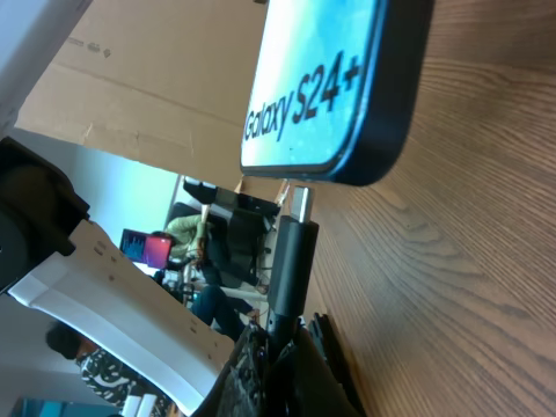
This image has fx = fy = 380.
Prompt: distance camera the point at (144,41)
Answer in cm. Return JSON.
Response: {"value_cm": 73}

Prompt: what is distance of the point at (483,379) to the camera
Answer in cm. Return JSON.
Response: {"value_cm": 27}

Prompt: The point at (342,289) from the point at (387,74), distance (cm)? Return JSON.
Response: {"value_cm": 49}

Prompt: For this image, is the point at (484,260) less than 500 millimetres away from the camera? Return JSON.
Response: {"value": true}

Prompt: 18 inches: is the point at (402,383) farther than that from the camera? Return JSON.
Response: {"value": false}

